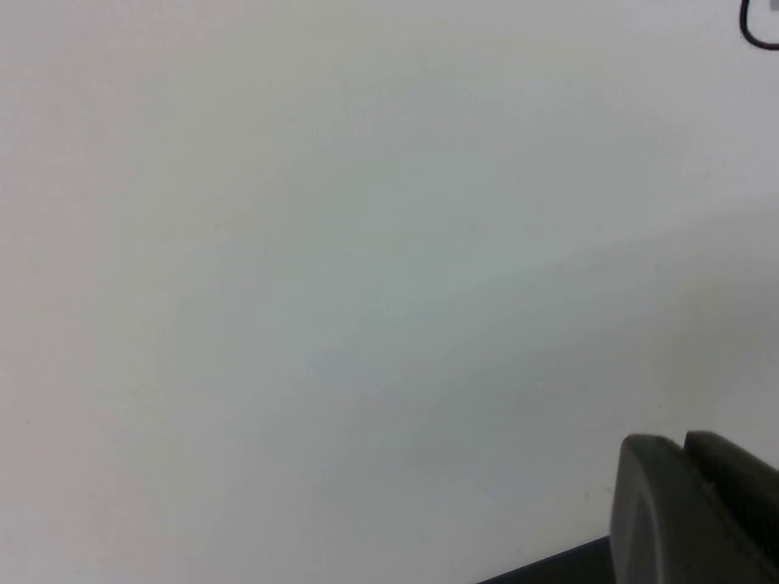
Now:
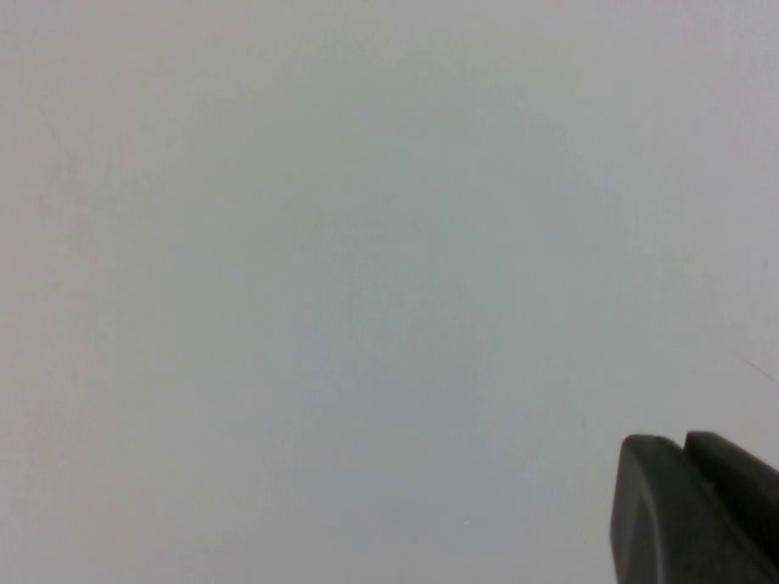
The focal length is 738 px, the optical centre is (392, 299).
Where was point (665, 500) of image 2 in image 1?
on the gripper
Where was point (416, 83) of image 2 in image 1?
out of view
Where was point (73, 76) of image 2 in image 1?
out of view
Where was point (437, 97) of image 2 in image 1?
out of view
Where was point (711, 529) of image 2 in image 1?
on the gripper
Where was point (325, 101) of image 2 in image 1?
out of view
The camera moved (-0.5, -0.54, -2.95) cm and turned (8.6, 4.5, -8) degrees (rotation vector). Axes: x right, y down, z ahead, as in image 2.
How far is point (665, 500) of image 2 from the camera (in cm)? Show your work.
In image 1: it moves with the camera, so can't triangulate
Estimated depth ≈ 9.3 cm
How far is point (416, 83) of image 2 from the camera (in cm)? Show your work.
In image 1: out of view, so can't triangulate
Estimated depth ≈ 37.6 cm
